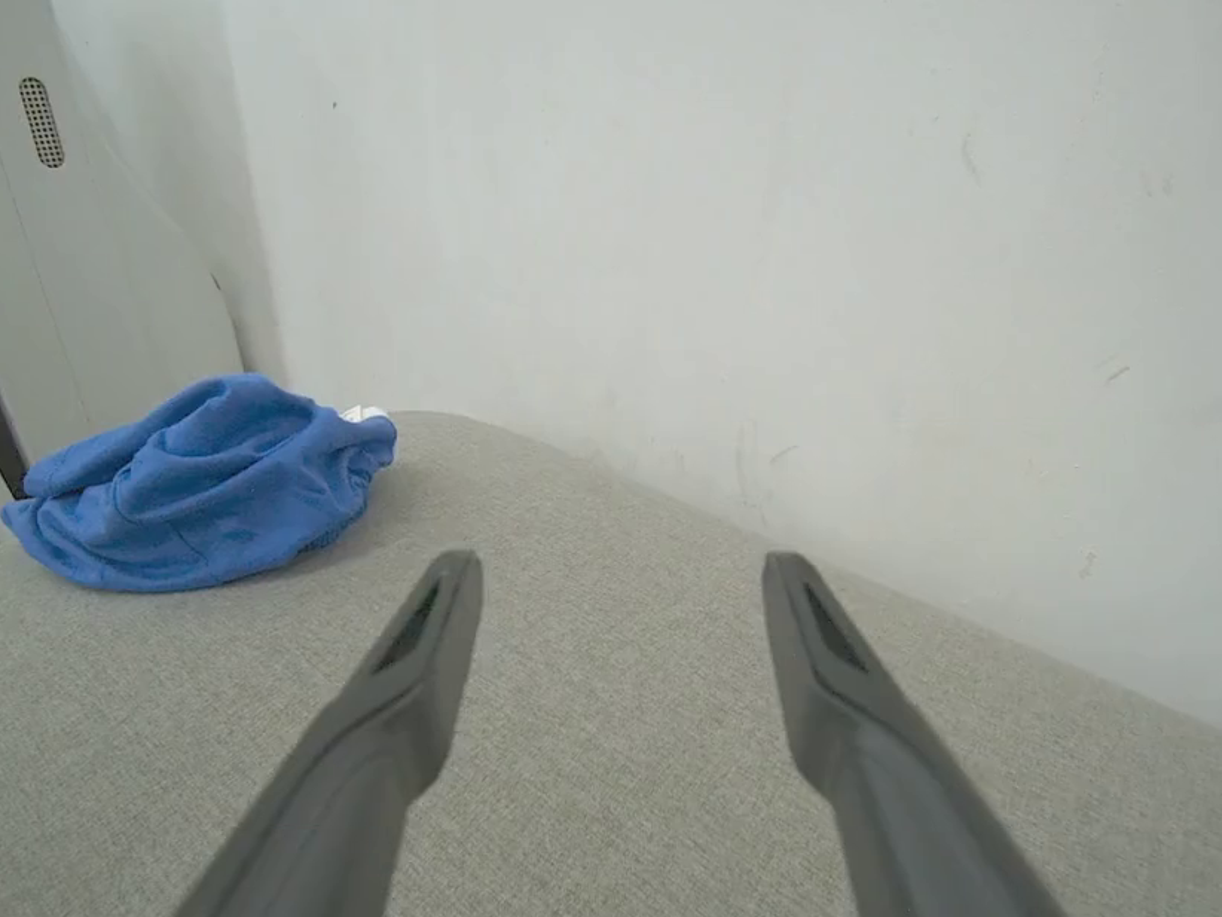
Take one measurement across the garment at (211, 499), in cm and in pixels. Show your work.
True span ≈ 9.6 cm
Opposite edges: (164, 403), (249, 575)
Span in pixels = sqrt((249 - 164)^2 + (575 - 403)^2) = 192 px
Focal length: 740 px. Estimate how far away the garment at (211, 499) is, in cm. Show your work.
Depth = focal length * true span / span in pixels = 740 * 9.6 / 192 = 37.0 cm
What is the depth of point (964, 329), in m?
0.466
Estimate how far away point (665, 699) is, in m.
0.311
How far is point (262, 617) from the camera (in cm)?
34.6
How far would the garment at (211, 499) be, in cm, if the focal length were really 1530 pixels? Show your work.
Depth = focal length * true span / span in pixels = 1530 * 9.6 / 192 = 76.5 cm
